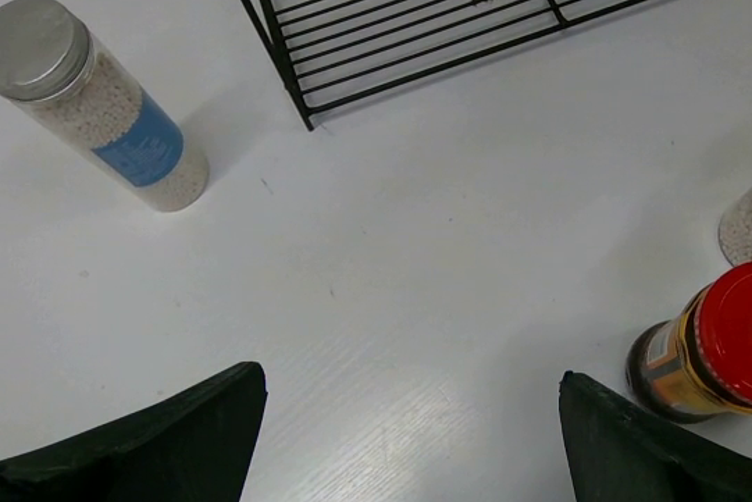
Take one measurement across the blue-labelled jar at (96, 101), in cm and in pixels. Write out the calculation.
Actual size ≈ 5.5 cm
Edges: (64, 141), (124, 69)
Size in the image = √((124 − 64)² + (141 − 69)²) = 94 px
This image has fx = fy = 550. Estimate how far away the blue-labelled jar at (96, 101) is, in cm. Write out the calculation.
Depth = focal length × actual size / size in the image = 550 × 5.5 / 94 = 32.2 cm
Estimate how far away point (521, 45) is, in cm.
43.1
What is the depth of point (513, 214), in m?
0.40
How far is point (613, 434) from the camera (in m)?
0.11
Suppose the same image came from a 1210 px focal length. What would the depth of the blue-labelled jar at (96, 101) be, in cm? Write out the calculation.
Depth = focal length × actual size / size in the image = 1210 × 5.5 / 94 = 70.8 cm
